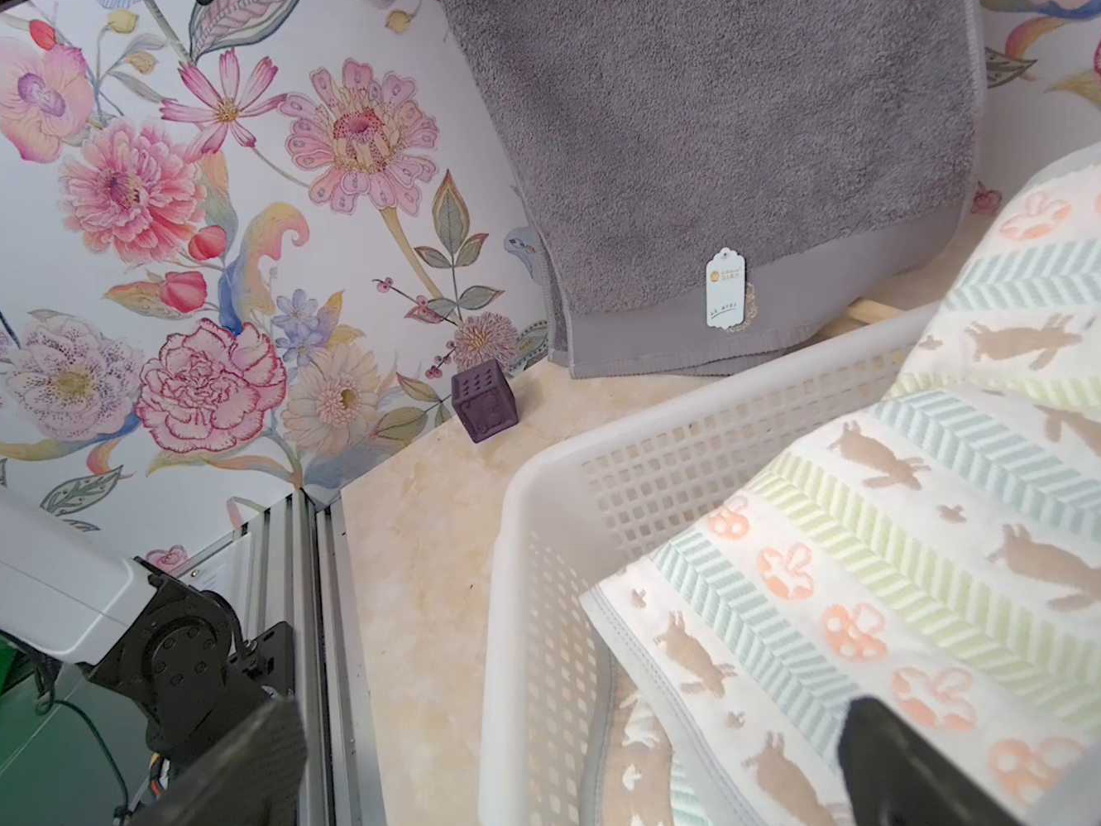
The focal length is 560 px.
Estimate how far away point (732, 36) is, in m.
0.437
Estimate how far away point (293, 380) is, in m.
0.651
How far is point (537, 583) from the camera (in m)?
0.318
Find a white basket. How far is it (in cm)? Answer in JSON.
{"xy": [624, 483], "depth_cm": 37.0}
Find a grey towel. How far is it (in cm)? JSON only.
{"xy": [729, 98], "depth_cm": 46.1}
